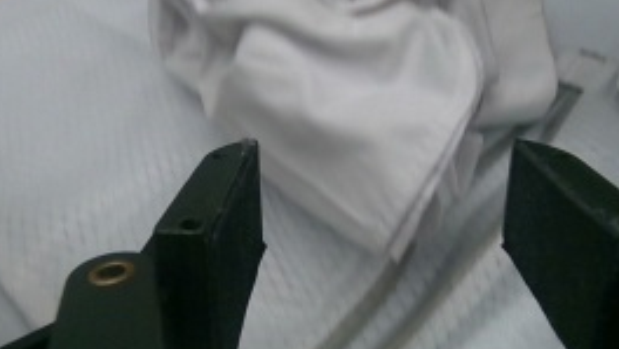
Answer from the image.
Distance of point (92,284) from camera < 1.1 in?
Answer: No
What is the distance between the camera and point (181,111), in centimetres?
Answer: Around 27.7 cm
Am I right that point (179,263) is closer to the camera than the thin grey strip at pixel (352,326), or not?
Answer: Yes
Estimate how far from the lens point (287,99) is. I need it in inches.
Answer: Around 7.6 in
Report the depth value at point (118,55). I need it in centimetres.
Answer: Around 31.6 cm
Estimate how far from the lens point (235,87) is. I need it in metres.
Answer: Around 0.202 m
